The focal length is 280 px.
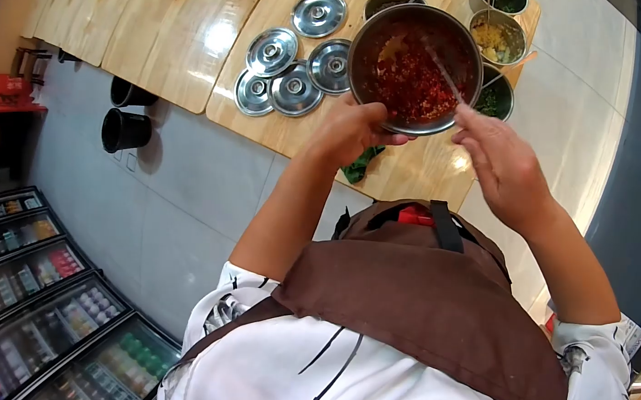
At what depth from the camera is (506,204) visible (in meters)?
0.20

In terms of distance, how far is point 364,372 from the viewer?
161 mm

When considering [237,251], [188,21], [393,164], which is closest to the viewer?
[237,251]

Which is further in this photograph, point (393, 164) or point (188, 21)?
point (188, 21)

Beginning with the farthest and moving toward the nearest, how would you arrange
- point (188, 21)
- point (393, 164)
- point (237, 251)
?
point (188, 21), point (393, 164), point (237, 251)

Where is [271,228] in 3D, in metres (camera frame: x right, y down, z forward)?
(-0.056, 0.032, 0.315)

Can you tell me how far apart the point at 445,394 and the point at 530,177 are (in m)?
0.18

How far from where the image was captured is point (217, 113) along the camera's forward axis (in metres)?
0.78

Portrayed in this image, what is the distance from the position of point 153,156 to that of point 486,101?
168.1 cm

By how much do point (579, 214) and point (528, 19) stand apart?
3.886 ft

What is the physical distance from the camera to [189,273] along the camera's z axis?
4.207ft

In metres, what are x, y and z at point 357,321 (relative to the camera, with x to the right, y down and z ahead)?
(0.023, 0.083, 0.179)

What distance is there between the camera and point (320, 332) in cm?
17.1

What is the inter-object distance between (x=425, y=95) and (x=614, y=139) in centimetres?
175.7

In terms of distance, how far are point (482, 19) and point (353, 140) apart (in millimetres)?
568

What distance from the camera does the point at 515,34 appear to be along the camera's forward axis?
1.622ft

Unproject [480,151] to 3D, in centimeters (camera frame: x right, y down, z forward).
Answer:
(13.7, -4.3, 21.4)

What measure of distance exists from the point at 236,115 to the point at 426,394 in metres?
0.78

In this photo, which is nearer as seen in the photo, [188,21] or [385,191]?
[385,191]

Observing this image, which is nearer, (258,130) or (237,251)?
(237,251)

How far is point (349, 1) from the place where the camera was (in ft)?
2.14

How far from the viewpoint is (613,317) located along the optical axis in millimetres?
165

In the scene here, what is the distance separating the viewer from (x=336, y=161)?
0.31m
